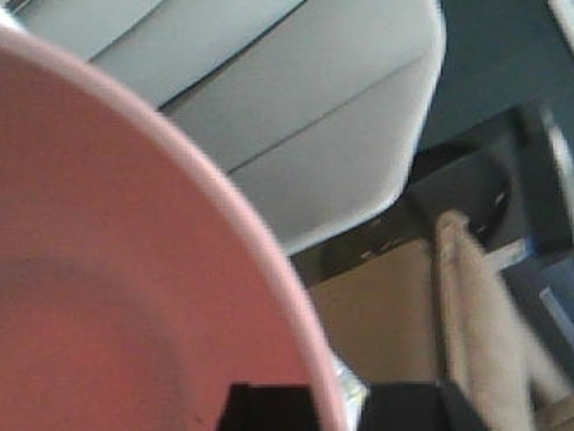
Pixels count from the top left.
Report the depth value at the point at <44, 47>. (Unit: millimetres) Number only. 124
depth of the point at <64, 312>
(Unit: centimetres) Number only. 17.1
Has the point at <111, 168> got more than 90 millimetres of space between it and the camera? yep
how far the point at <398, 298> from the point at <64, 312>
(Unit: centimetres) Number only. 143.7
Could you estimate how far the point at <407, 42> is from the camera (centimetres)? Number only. 105.3
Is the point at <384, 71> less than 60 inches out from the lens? yep
